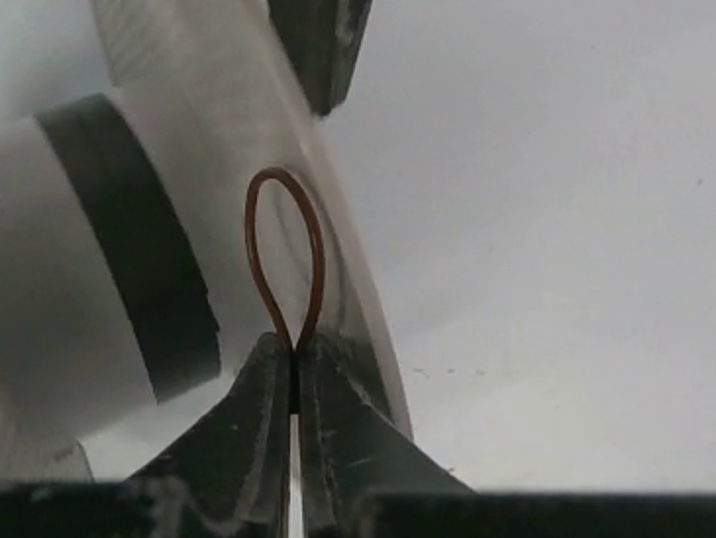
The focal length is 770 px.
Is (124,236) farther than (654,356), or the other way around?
(654,356)

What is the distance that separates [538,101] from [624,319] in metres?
0.12

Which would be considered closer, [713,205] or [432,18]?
[432,18]

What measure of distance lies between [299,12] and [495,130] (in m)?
0.27

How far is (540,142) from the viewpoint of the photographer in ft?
1.22

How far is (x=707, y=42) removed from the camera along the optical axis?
0.41 meters

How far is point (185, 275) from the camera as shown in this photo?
0.538 ft

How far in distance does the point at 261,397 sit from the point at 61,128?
99 mm

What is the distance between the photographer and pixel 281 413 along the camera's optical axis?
10.3 centimetres

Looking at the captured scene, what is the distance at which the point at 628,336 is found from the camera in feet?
1.27

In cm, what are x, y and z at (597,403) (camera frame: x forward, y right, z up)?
(37.9, 11.5, -6.4)

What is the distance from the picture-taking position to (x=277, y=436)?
0.10 metres

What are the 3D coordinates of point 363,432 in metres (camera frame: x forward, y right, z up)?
(0.093, 0.001, -0.020)

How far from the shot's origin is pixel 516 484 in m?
0.36

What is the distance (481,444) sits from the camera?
0.35 meters

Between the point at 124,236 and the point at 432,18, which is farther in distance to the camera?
the point at 432,18

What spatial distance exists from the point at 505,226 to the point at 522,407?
0.277 ft

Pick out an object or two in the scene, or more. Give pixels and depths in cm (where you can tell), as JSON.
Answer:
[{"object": "spool", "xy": [57, 236], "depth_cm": 15.3}, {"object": "cable", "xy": [285, 246]}, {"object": "tabletop", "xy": [646, 83], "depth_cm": 39.8}]
